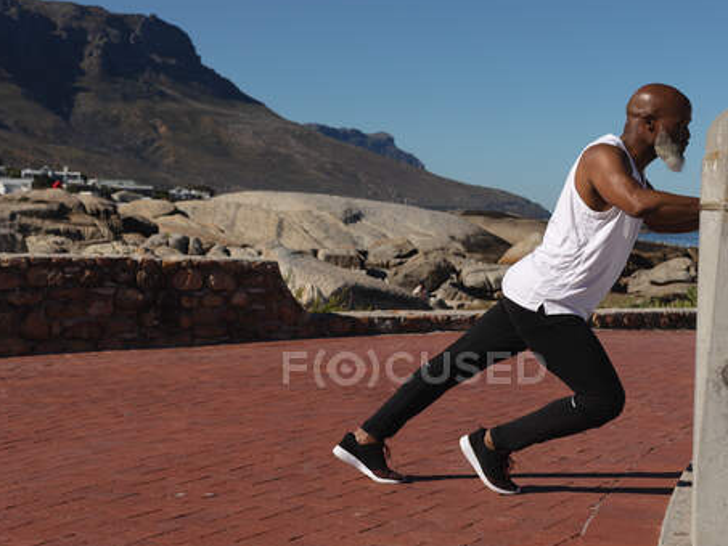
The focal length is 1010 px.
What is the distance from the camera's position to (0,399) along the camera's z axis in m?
7.04

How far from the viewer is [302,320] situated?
11163mm

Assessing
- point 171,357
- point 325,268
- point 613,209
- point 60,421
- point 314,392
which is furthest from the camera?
point 325,268

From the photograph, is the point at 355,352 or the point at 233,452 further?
the point at 355,352

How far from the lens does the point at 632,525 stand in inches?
147

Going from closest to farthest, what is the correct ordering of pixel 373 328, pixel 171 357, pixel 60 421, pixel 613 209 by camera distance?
pixel 613 209 → pixel 60 421 → pixel 171 357 → pixel 373 328

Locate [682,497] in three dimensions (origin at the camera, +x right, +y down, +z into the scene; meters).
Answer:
(1.15, 0.81, 3.62)

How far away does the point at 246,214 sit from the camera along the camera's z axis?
2705 centimetres

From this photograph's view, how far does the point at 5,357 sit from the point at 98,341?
2.88ft

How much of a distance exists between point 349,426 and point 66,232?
17.0 meters

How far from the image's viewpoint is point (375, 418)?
4.43 metres

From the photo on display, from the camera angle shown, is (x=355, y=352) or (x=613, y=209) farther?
(x=355, y=352)

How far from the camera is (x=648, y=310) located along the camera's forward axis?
1310 centimetres

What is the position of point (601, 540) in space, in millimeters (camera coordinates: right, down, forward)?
(841, 947, 3552)

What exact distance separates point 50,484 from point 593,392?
7.82 ft

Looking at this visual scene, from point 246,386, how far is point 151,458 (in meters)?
2.61

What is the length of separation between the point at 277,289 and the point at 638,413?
529 cm

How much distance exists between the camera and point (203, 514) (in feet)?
13.0

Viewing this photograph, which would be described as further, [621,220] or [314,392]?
[314,392]

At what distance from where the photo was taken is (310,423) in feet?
19.9

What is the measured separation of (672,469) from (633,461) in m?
0.22

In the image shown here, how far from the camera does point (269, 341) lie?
10.9 meters

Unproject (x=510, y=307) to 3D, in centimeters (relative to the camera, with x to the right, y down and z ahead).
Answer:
(57, 14, 395)
